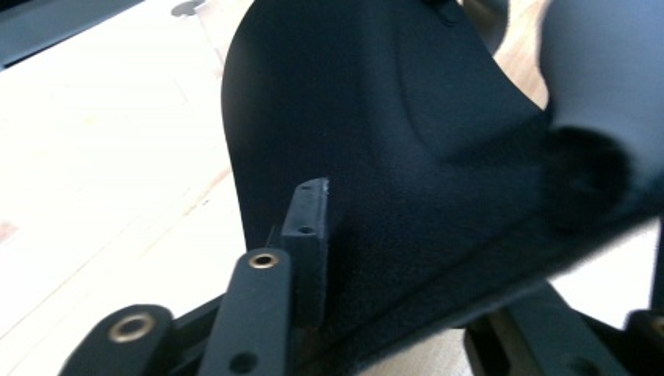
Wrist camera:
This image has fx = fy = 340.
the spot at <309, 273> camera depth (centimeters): 7.9
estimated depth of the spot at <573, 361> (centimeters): 4.8
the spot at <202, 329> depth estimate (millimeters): 65
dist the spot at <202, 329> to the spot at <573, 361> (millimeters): 61
